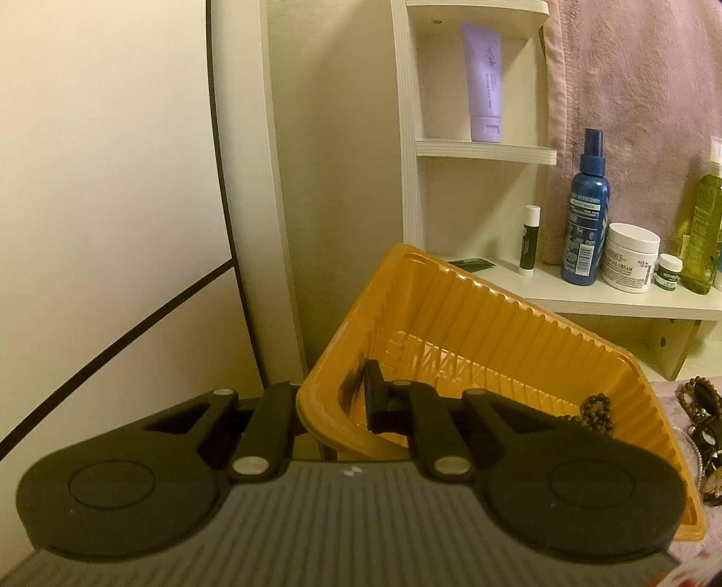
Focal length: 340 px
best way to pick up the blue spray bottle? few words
grip around the body, keep it upright
Is the purple tube located at column 483, row 79 nearer to the point the photo was taken from than the point at column 455, row 220? (yes/no)
yes
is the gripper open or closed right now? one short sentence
The gripper is open.
Let me know the depth of the orange plastic tray located at column 490, row 332.
27.7 centimeters
depth from camera for the cream jar located at column 631, row 259
26.4 centimeters
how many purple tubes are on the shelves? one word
One
